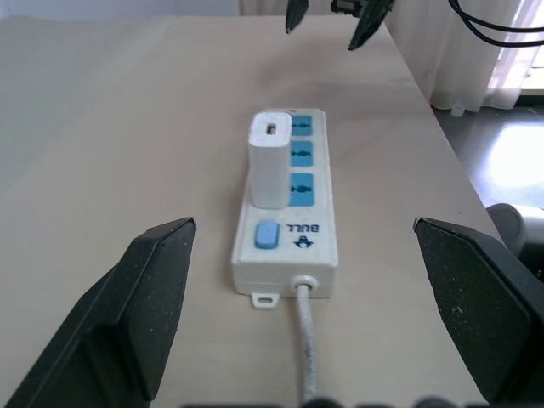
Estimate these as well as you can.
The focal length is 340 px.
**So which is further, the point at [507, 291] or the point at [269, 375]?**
The point at [269, 375] lies farther out.

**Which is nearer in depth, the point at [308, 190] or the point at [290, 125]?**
The point at [290, 125] is in front.

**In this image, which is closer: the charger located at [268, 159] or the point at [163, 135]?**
The charger located at [268, 159] is closer.

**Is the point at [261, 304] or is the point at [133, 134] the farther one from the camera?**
The point at [133, 134] is further.

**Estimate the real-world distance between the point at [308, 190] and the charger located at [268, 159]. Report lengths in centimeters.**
My estimate is 5.1 centimeters.

